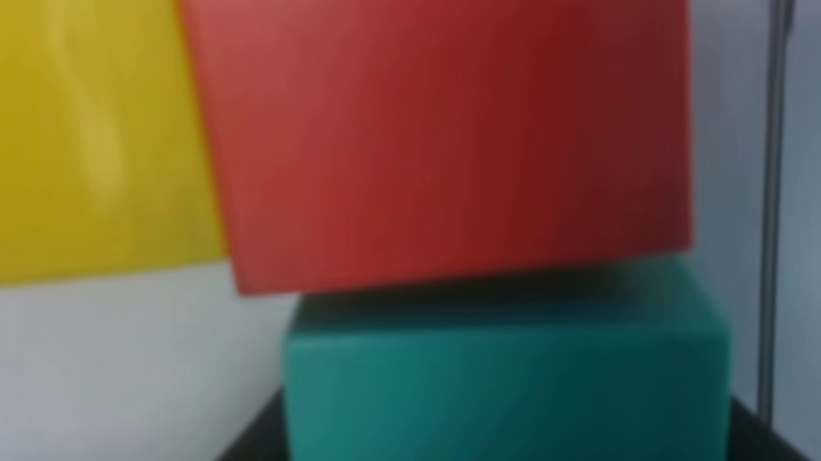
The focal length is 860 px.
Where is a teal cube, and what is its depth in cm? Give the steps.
Location: (504, 395)
Opposite edges: (284, 387), (729, 387)
Span in pixels = 729 − 284 = 445 px
Actual span ≈ 4.5 cm
Depth = focal length × actual span / span in pixels = 860 × 4.5 / 445 = 8.7 cm
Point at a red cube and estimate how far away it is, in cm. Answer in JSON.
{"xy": [441, 53], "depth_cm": 7.7}
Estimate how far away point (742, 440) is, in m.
0.107
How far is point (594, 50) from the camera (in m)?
0.077
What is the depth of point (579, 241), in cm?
8.2
